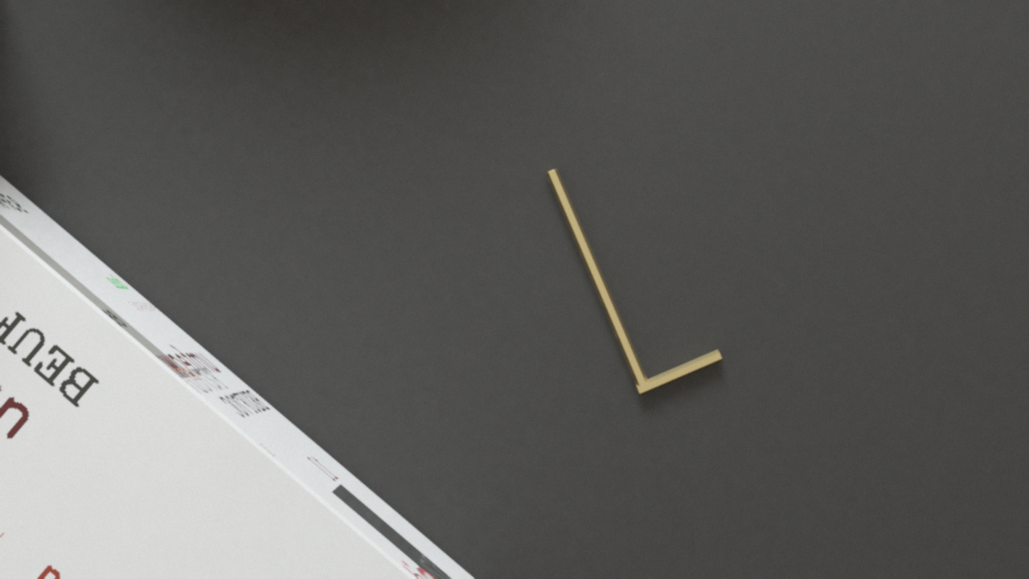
point [107, 26] range from camera: 50.4cm
deeper of the hex key @ [612, 308] and point [26, 296]: the hex key @ [612, 308]
point [156, 550] observed depth: 42.6cm
sensor-to-point [134, 297] distance: 48.9cm
depth of point [407, 503]: 50.1cm
the hex key @ [612, 308] / point [26, 296] distance: 16.0cm
point [156, 550] to point [107, 26] straight line: 15.9cm
